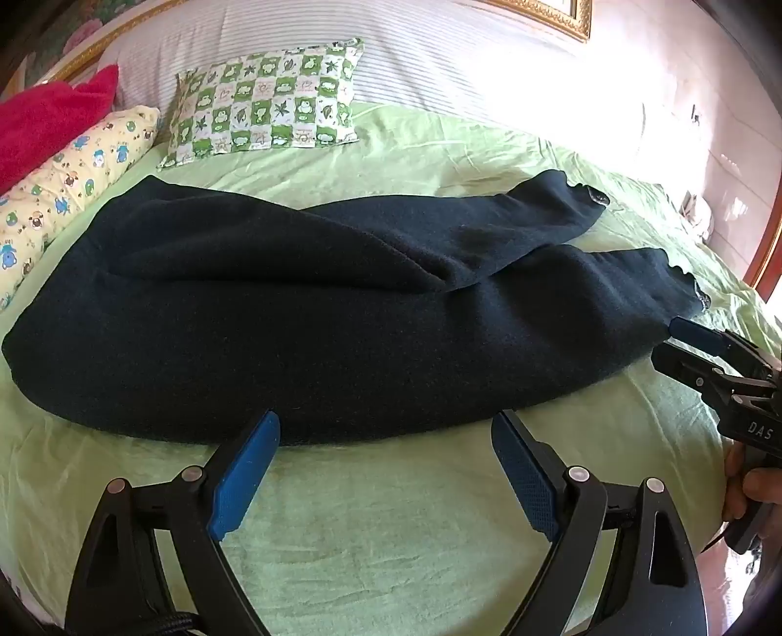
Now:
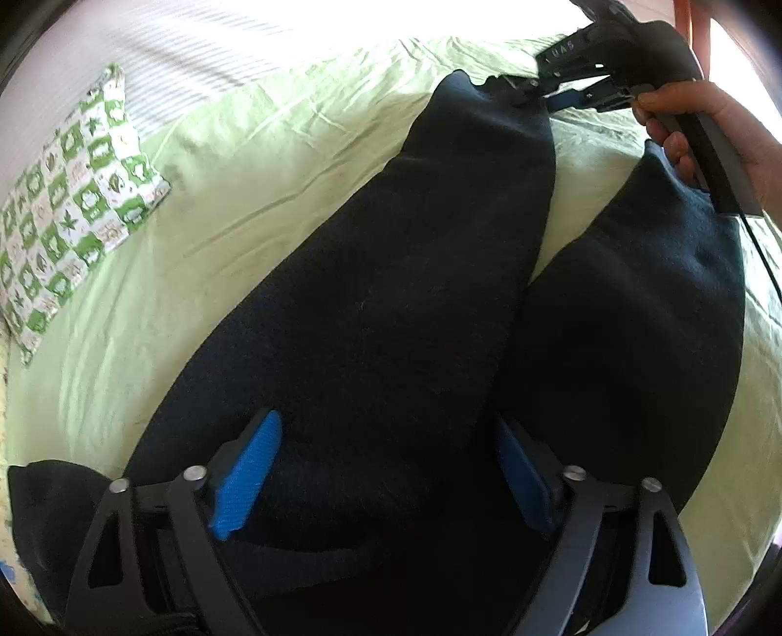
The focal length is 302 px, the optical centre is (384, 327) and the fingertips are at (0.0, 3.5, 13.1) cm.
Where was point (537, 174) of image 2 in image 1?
[572, 228]
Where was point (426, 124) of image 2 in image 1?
[526, 187]
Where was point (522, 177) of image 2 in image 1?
[561, 225]
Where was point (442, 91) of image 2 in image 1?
[543, 176]
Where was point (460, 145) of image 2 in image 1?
[538, 203]
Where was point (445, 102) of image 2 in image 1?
[541, 181]
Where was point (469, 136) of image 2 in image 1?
[545, 201]
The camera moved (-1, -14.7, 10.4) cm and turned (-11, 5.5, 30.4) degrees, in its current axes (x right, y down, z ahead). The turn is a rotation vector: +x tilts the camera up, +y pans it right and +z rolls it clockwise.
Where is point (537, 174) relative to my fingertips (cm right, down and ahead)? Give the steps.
Same point in image 1: (572, 228)
Lens distortion: too large to triangulate
Depth by eye ≈ 14.7 cm
Right of the camera ≈ 9.1 cm
Down from the camera ≈ -9.2 cm
From the fingertips = (right, down, depth) − fingertips = (9.1, -9.2, 14.7) − (0.0, 3.5, 13.1) = (9.1, -12.7, 1.6) cm
Would the fingertips close on that exact spot? no
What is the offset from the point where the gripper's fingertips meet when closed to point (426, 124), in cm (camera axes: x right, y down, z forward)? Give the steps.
Same point in image 1: (526, 187)
Lens distortion: too large to triangulate
Depth by eye ≈ 18.9 cm
Right of the camera ≈ 3.2 cm
Down from the camera ≈ -15.3 cm
From the fingertips = (right, down, depth) − fingertips = (3.2, -15.3, 18.9) − (0.0, 3.5, 13.1) = (3.2, -18.8, 5.8) cm
Would the fingertips close on that exact spot? no
